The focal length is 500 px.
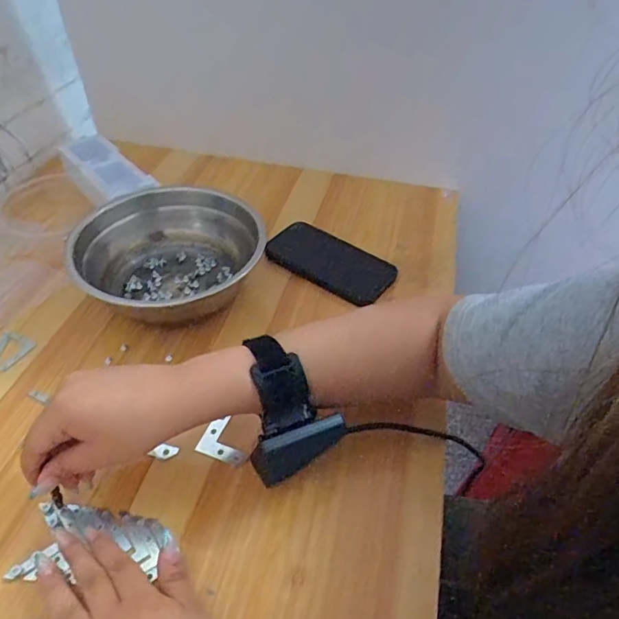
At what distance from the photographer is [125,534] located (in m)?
0.361

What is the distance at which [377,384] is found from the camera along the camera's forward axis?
38.9 cm

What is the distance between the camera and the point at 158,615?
30.0cm

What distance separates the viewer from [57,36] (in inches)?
26.96

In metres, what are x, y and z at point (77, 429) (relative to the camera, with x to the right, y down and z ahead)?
(-0.147, 0.076, 0.314)

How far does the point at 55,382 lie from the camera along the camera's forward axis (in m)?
0.452

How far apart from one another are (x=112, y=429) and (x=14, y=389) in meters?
0.184

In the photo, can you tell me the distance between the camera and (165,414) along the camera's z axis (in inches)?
12.99

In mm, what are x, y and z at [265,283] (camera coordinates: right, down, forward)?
(-50, -30, 568)

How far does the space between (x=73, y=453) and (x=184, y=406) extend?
0.252ft

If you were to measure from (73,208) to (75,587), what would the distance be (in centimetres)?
44.4

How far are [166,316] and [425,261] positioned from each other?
310 millimetres

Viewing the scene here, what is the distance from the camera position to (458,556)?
346 millimetres

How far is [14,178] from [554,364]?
70.3 centimetres

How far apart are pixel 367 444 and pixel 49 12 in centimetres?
69.8

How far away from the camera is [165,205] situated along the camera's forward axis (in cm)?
55.9

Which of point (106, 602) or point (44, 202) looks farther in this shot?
point (44, 202)

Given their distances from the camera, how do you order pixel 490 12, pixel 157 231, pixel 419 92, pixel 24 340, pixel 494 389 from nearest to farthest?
pixel 490 12, pixel 494 389, pixel 419 92, pixel 24 340, pixel 157 231

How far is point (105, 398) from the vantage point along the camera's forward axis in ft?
1.050

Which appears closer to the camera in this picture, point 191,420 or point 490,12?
point 490,12

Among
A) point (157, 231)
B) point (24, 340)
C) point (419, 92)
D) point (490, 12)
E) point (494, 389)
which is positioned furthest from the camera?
point (157, 231)

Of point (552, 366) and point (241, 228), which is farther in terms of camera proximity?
point (241, 228)

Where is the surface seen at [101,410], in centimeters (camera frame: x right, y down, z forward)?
(-13.3, 6.5, 31.7)
